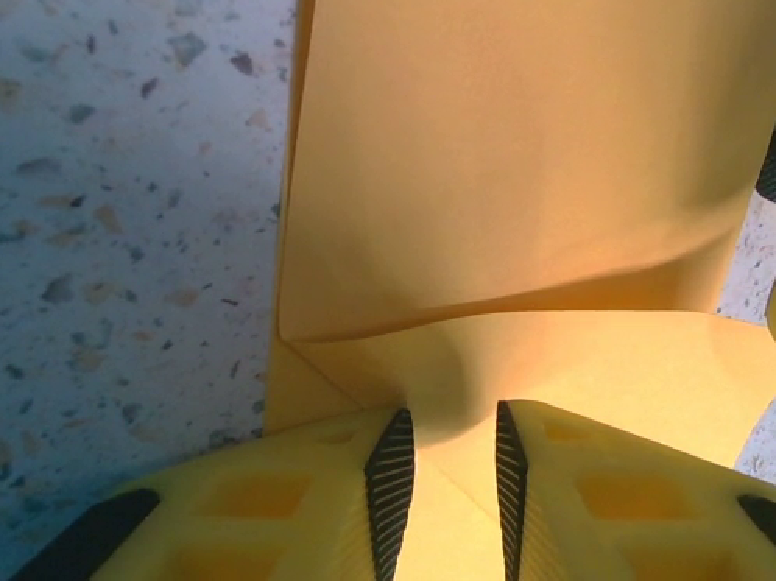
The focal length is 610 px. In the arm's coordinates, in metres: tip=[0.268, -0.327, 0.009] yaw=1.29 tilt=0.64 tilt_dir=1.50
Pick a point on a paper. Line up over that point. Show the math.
Paper: pixel (561, 67)
Spot straight below the gripper: (436, 421)
Error right in the image: about 0.022 m
Error up in the image: about 0.052 m
Image right, in the arm's axes = (cos(yaw), sin(yaw)) = (cos(1.29), sin(1.29)) = (0.277, 0.961)
Image up, in the arm's axes = (-sin(yaw), cos(yaw)) = (-0.961, 0.277)
Move = error right * image right + error up * image up = 0.022 * (0.277, 0.961) + 0.052 * (-0.961, 0.277) = (-0.044, 0.036) m
Goal = tip + move = (0.268, -0.327) + (-0.044, 0.036) = (0.224, -0.291) m
Length of the move = sqrt((-0.044)^2 + 0.036^2) = 0.057 m
Lined up to begin with (within 0.02 m)? 0.057 >= 0.02, so no
